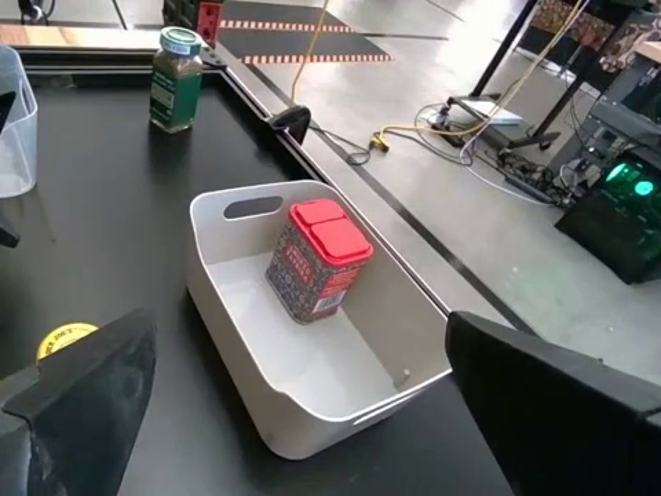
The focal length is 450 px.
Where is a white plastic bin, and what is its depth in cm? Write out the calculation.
Pixel: (328, 374)
Opposite edges: (216, 344), (393, 256)
Apparent size = √((393 - 216)² + (344 - 256)²) = 198 px
Real size ≈ 15.2 cm
Distance = focal length × real size / apparent size = 450 × 15.2 / 198 = 34.5 cm
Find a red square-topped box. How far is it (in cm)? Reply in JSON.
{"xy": [324, 248], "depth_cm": 33.9}
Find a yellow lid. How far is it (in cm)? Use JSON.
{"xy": [61, 332], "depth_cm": 31.6}
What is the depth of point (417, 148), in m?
2.806
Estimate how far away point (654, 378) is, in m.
1.819
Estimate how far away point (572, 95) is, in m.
2.880
